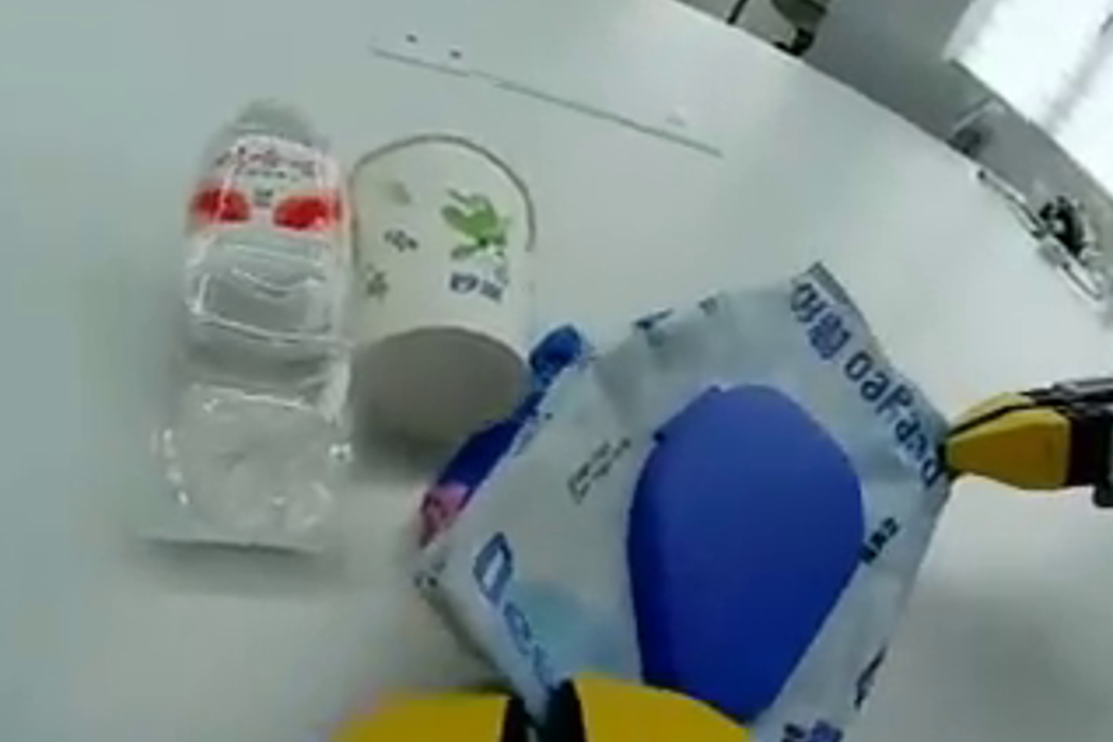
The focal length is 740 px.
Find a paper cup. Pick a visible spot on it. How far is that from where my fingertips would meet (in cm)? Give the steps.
Where the fingertips would meet: pixel (530, 641), depth ≈ 12.4 cm
Paper cup: pixel (442, 215), depth ≈ 22.2 cm
Ahead = object depth − fingertip depth = 22.2 − 12.4 = 9.8 cm
Right of the fingertips ≈ -2.9 cm
Down from the fingertips ≈ -9.4 cm
Distance = √(ahead² + right² + down²) = √(9.8² + (-2.9)² + (-9.4)²) = 13.9 cm
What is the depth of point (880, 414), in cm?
24.2
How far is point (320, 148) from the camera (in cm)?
23.3
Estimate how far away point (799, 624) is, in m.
0.170
